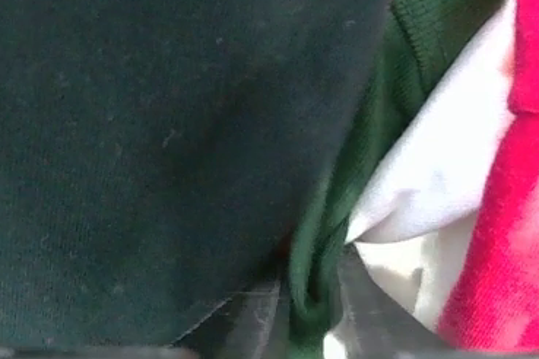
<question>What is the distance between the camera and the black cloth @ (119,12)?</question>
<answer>Approx. 9.3 cm.</answer>
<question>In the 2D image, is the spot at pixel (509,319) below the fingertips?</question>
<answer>Yes.</answer>
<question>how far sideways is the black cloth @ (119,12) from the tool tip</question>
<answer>Left by 3.1 cm.</answer>
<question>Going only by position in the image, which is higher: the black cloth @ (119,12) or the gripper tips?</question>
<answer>The black cloth @ (119,12).</answer>
